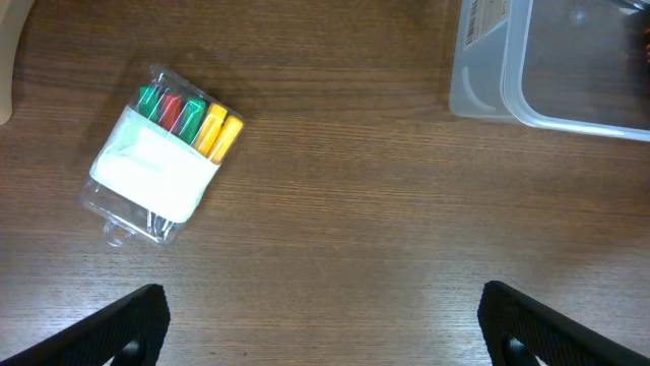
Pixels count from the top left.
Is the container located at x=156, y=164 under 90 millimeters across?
yes
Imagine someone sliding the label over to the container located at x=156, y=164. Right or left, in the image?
left
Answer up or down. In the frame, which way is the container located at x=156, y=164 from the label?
down
